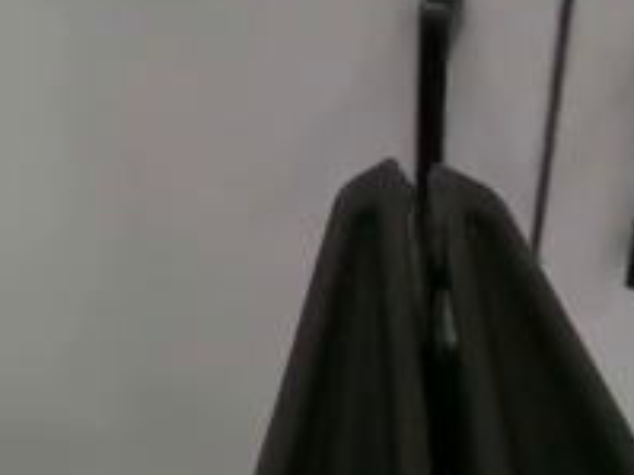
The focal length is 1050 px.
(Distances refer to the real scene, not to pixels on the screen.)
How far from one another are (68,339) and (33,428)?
3.73 inches

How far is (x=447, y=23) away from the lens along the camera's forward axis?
1.158 ft

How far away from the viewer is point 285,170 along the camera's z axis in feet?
1.454

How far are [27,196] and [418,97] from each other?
0.712ft

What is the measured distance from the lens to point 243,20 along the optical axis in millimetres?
404

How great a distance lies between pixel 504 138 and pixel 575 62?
0.140 ft

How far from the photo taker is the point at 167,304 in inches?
20.40

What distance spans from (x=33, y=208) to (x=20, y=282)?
55 mm

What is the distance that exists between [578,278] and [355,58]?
0.130 metres

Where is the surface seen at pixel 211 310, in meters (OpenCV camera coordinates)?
(-0.052, 0.036, 0.511)

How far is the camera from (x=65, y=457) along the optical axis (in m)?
0.631

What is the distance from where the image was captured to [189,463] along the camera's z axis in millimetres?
595

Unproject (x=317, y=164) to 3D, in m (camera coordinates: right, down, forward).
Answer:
(-0.001, -0.030, 0.435)

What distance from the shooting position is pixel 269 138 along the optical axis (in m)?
0.435

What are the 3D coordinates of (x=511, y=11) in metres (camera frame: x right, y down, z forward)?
(0.068, -0.080, 0.367)

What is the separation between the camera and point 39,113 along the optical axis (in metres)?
0.467

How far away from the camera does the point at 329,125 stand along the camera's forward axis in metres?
0.421
